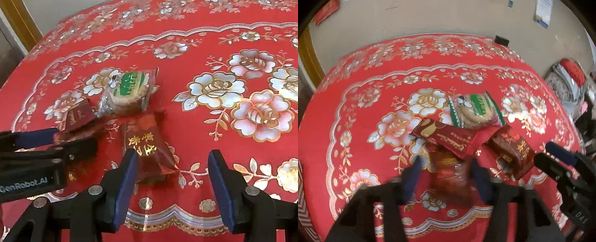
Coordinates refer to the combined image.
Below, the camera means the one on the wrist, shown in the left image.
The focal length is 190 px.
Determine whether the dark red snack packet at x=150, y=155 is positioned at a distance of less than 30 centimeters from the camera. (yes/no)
Yes
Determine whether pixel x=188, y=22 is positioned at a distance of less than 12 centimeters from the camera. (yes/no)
No
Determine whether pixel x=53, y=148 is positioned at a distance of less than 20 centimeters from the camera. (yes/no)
Yes
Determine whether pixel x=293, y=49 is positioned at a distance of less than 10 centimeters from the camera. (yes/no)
No
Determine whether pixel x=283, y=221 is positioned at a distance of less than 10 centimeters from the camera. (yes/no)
Yes
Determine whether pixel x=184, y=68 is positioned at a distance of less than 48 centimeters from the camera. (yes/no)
Yes
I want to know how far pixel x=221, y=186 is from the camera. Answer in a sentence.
Its depth is about 8.3 centimeters.
